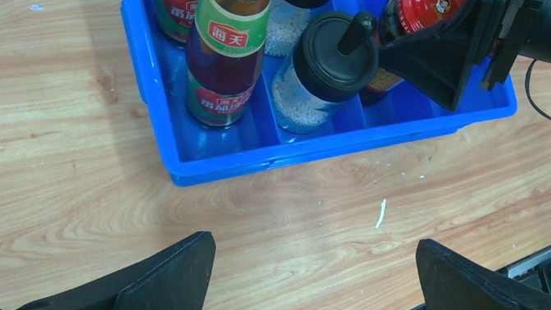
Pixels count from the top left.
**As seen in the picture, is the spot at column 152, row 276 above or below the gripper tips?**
The spot at column 152, row 276 appears below the gripper tips in the picture.

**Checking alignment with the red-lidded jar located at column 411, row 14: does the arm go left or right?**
I'd say right.

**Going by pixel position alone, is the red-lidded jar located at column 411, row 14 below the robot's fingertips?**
No.

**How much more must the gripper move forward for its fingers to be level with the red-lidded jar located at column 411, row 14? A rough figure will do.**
19 cm ahead.

